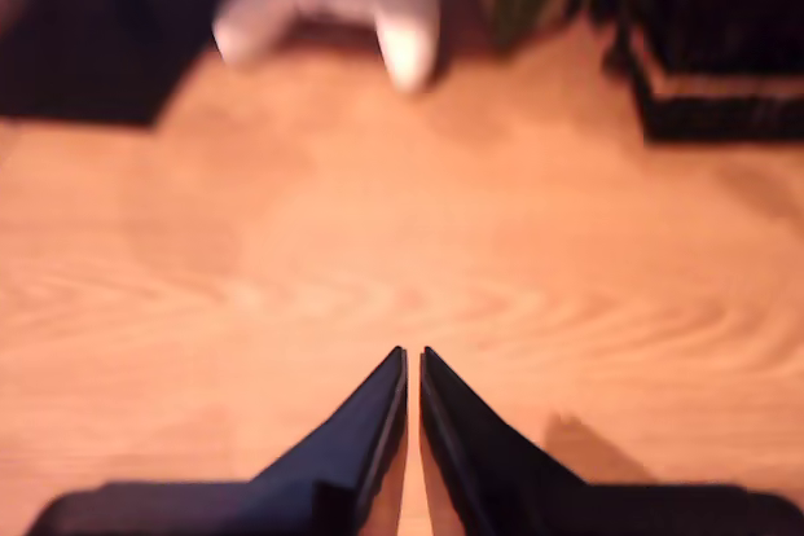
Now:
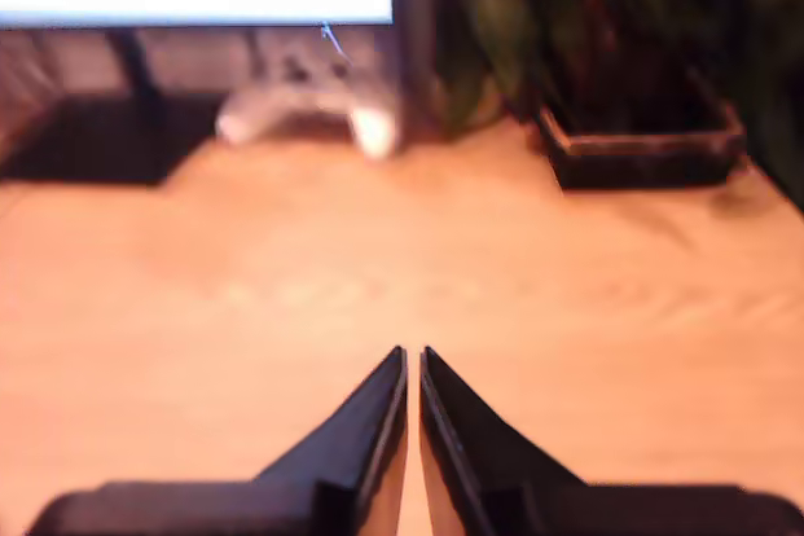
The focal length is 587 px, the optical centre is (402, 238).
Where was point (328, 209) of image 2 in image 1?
[351, 165]
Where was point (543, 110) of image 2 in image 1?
[632, 29]
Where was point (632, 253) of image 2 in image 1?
[739, 246]
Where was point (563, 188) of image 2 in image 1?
[650, 137]
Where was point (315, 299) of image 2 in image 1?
[337, 308]
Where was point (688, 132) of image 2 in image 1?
out of view
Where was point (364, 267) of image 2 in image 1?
[396, 259]
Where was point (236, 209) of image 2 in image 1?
[241, 162]
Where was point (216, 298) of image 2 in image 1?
[220, 302]
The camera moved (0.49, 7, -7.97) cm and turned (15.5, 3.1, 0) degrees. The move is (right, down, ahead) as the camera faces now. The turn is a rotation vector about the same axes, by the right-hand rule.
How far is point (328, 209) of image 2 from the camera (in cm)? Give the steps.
Same point in image 1: (351, 165)
Lens distortion: small
Without the rotation = (351, 165) rotated by (-15.5, -3.1, 0) degrees = (318, 325)
Shift in y = 325 − 209 = 116 px
Pixels from centre = 325 − 238 = 87 px
Depth = (focal length × move down − pixels from centre × move ahead) / shift = (587 × 7 − 87 × (-7.97)) / 116 = (4109 − (-693.39)) / 116 = 4802.39 / 116 = 41.4 cm
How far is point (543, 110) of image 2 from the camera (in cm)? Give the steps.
Same point in image 1: (632, 29)
Lens distortion: small
Without the rotation = (632, 29) rotated by (-15.5, -3.1, 0) degrees = (585, 198)
Shift in y = 198 − 110 = 88 px
Pixels from centre = 198 − 238 = -40 px
Depth = (focal length × move down − pixels from centre × move ahead) / shift = (587 × 7 − (-40) × (-7.97)) / 88 = (4109 − 318.8) / 88 = 3790.2 / 88 = 43.1 cm
